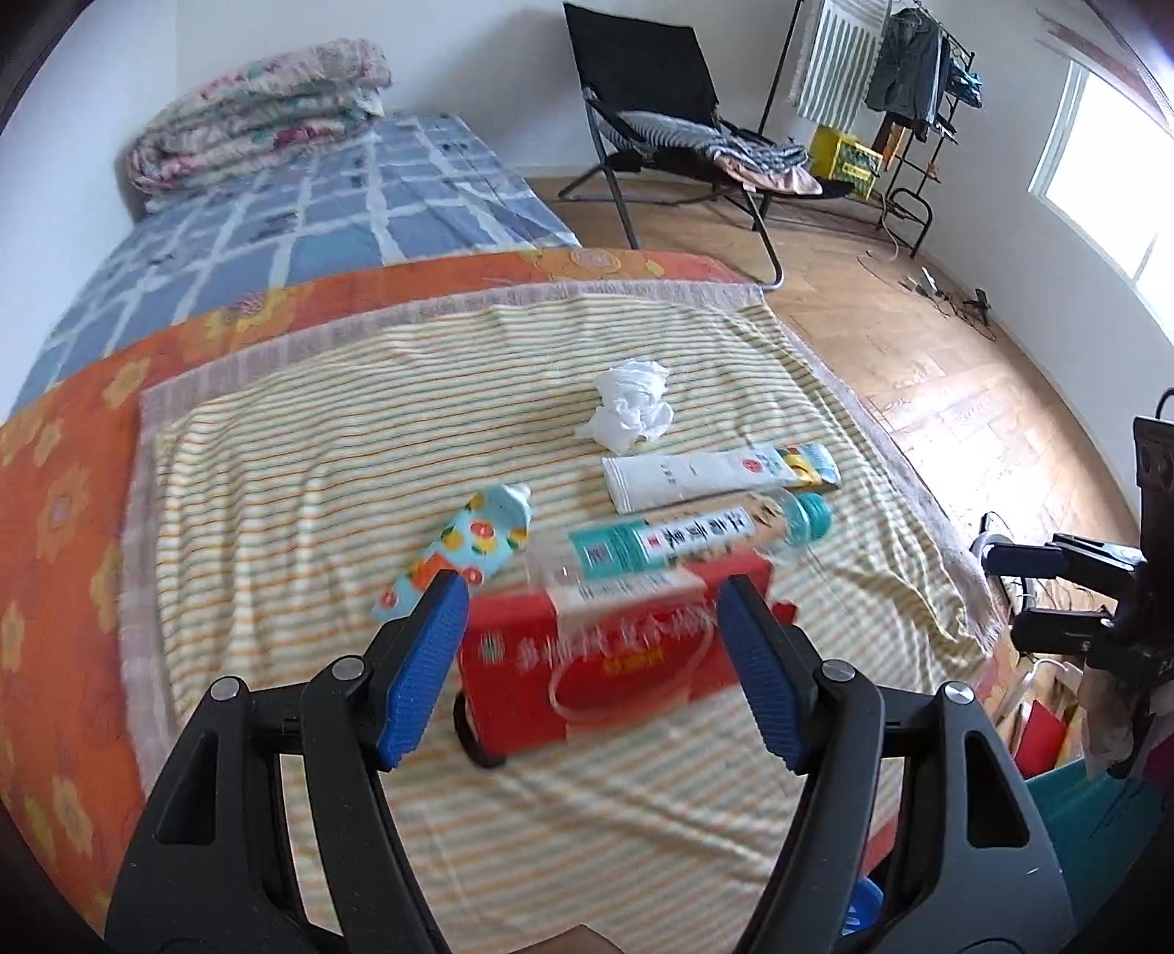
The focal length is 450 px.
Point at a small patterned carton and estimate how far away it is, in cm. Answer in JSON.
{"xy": [463, 547], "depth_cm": 23.0}
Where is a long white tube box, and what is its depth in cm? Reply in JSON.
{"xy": [720, 478], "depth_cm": 28.2}
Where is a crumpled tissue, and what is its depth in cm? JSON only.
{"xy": [632, 401], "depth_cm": 29.5}
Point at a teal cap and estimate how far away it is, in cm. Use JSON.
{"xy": [814, 516], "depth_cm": 25.5}
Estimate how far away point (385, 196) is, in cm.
60.8
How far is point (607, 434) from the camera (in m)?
0.30
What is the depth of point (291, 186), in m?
0.65
